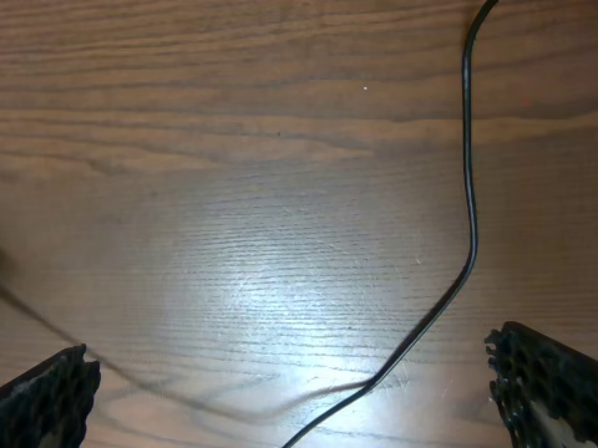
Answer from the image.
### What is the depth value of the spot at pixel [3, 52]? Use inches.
10.8 inches

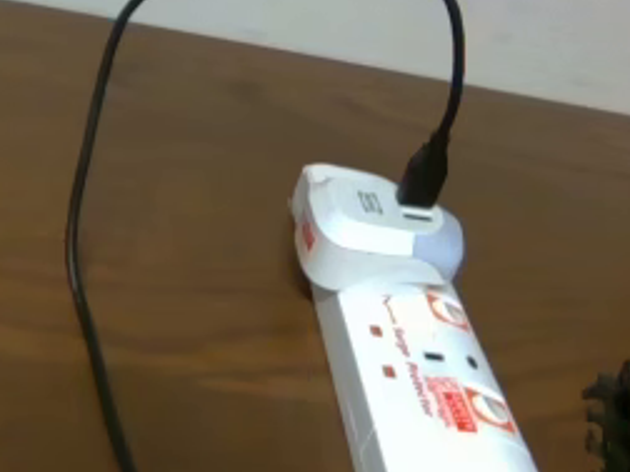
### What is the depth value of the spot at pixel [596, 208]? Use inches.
22.2 inches

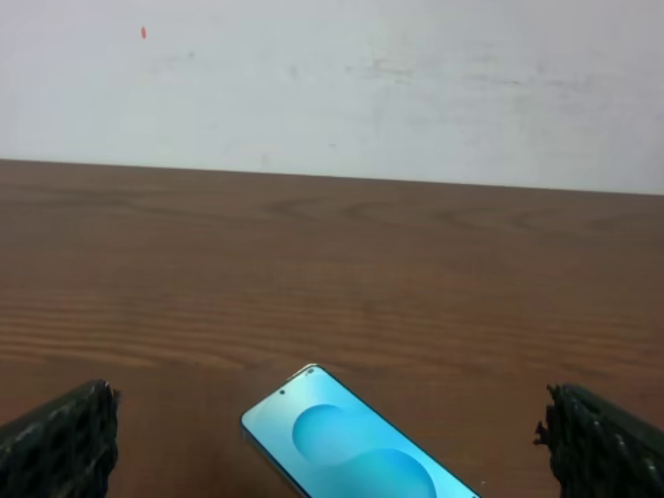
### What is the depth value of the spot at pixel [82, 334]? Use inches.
13.1 inches

